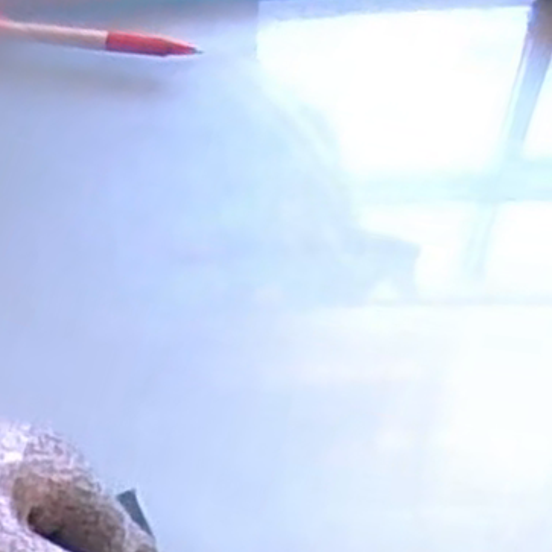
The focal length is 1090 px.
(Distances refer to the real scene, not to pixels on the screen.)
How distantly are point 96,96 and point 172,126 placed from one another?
0.153 ft

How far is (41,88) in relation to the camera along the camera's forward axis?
525 mm

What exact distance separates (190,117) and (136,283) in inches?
3.99

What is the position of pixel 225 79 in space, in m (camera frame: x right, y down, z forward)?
(-0.025, -0.096, 0.529)

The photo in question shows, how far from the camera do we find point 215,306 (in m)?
0.443

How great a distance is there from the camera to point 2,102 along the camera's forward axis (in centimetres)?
51.7

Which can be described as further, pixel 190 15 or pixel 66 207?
pixel 190 15

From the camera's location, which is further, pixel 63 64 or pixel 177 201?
pixel 63 64

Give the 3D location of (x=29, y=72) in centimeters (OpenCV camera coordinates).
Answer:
(-12.2, -10.1, 53.0)

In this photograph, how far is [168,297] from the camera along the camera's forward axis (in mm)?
446

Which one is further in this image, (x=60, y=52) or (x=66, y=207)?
(x=60, y=52)

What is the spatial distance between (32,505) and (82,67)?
265 millimetres

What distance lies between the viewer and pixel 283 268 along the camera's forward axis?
0.451 m

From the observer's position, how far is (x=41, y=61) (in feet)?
1.742

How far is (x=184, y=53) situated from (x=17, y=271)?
14.5cm

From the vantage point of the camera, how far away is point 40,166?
0.490 metres

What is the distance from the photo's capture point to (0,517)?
32.7 centimetres

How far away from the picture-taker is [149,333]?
43.8 cm

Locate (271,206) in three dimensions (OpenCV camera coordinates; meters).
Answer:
(-0.002, -0.030, 0.471)

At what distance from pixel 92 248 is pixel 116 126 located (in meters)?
0.074

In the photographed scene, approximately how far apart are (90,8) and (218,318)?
20.7 centimetres
